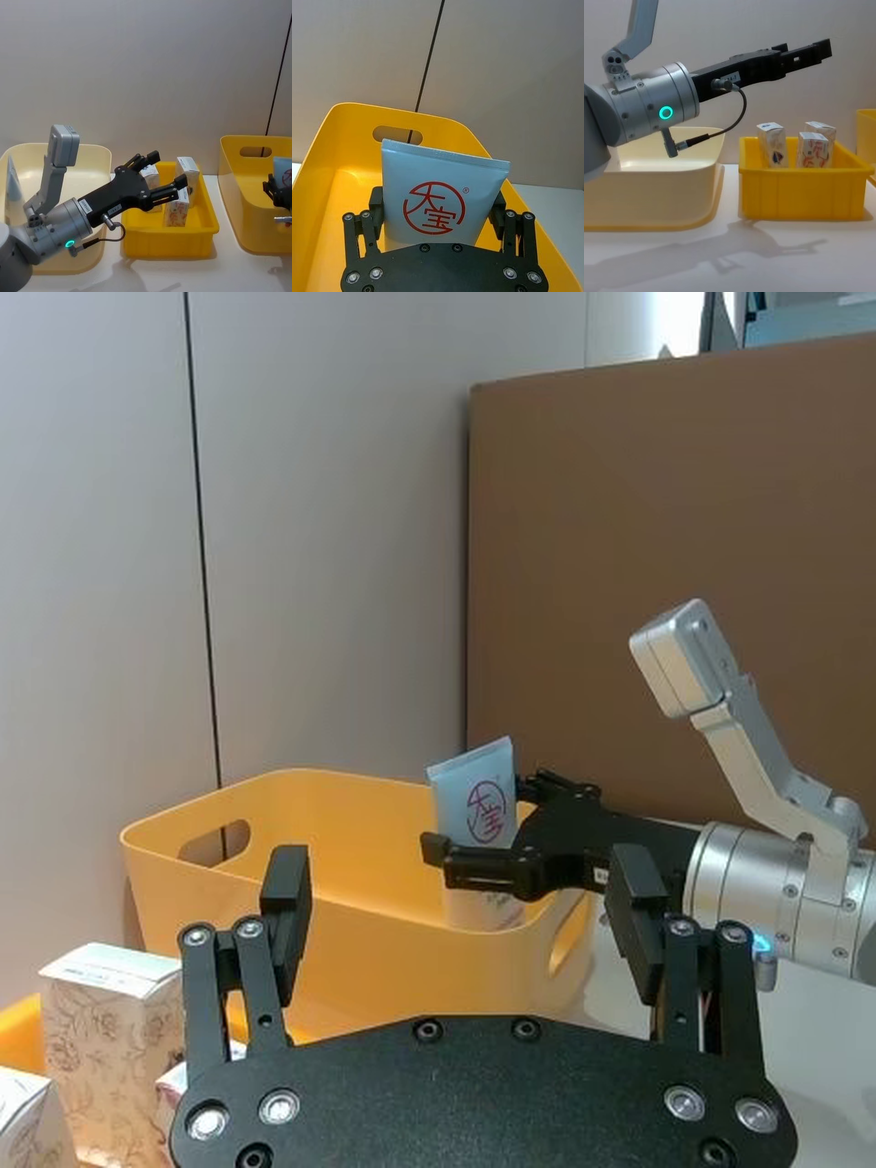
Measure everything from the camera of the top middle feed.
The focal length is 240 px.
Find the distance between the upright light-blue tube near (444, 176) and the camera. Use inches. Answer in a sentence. The upright light-blue tube near (444, 176) appears at a camera distance of 5.7 inches.
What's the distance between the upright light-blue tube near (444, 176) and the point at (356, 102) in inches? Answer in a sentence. The distance separating the upright light-blue tube near (444, 176) and the point at (356, 102) is roughly 9.8 inches.
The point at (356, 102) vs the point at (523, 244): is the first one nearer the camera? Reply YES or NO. NO
